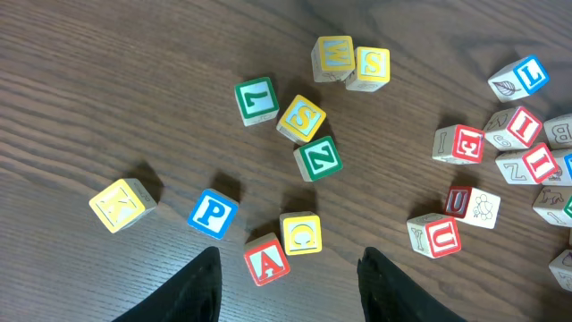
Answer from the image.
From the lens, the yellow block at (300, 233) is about 23.3 centimeters away.
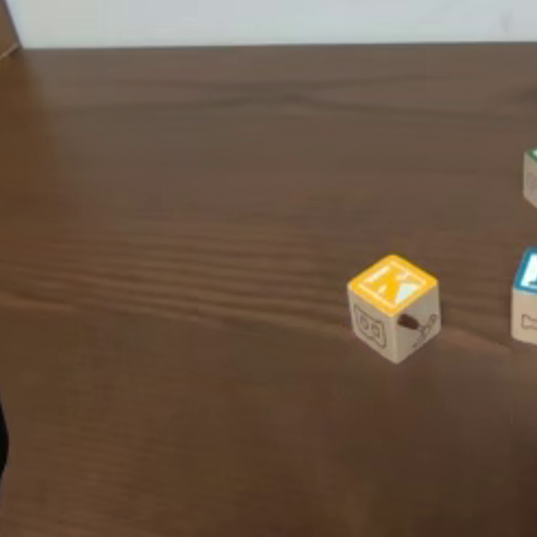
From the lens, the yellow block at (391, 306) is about 30.2 centimeters away.
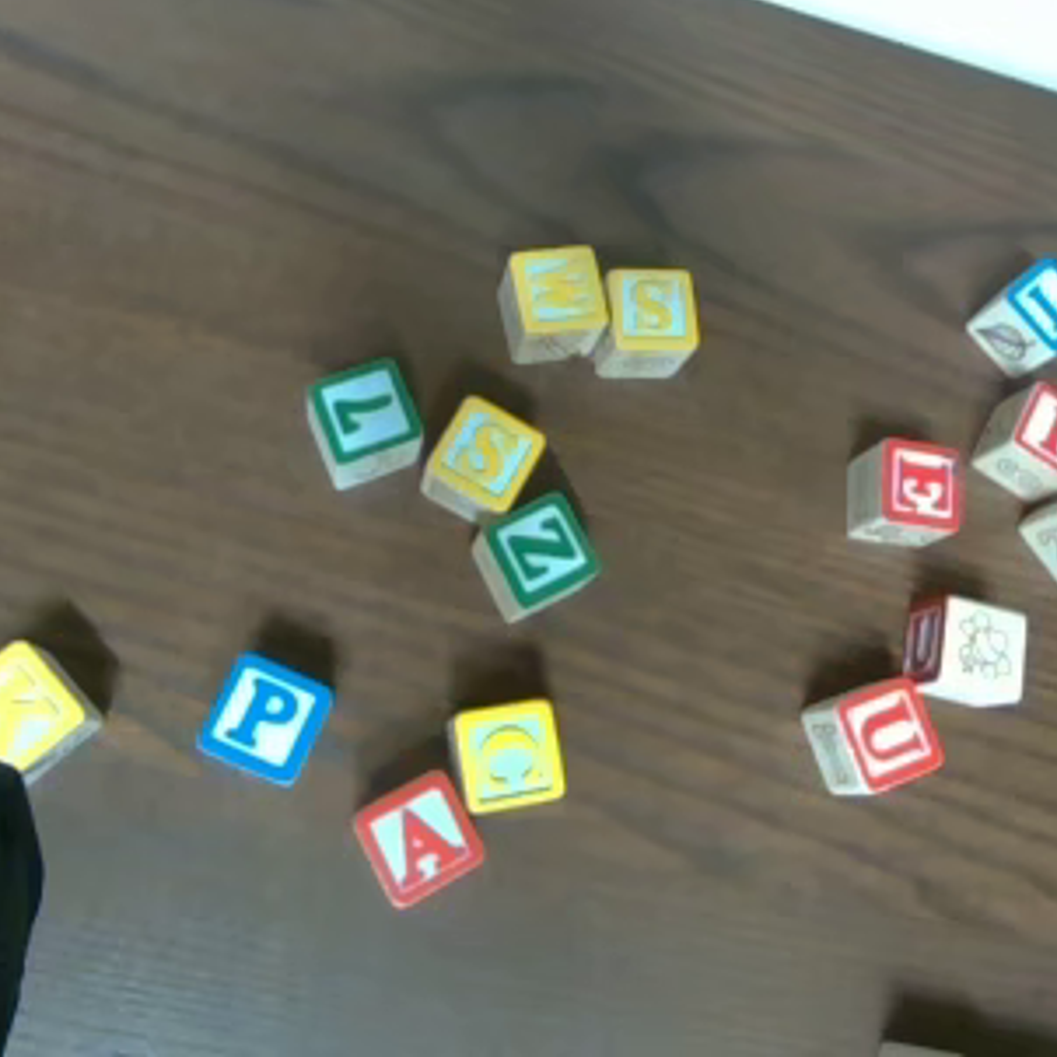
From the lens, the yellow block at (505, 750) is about 34.2 centimeters away.
